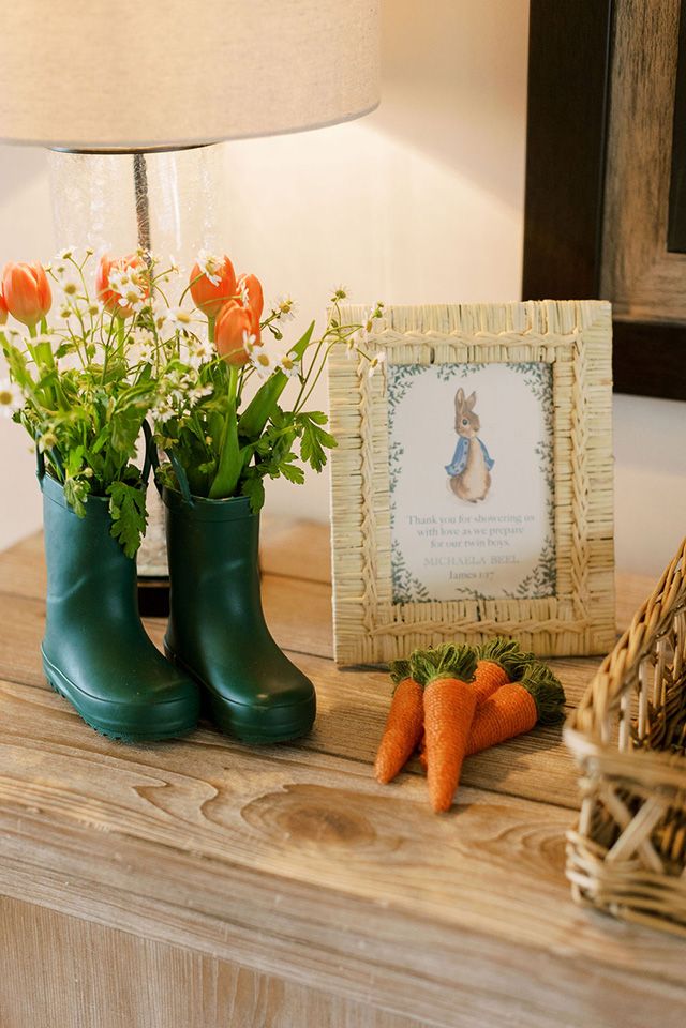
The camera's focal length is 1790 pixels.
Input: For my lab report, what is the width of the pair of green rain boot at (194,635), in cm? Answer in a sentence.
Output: The pair of green rain boot at (194,635) measures 18.9 cm across.
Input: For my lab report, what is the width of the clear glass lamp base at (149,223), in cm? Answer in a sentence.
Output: The clear glass lamp base at (149,223) measures 12.2 cm across.
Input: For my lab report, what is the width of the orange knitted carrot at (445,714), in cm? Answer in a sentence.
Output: The orange knitted carrot at (445,714) measures 3.2 cm across.
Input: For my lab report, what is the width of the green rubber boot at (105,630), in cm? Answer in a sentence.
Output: The green rubber boot at (105,630) measures 7.3 cm across.
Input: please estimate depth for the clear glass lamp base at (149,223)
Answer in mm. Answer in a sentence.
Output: The distance from the camera to the clear glass lamp base at (149,223) is 1390 mm.
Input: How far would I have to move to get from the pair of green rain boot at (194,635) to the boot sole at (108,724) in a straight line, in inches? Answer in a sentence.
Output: From the pair of green rain boot at (194,635) to the boot sole at (108,724) it is 3.4 in.
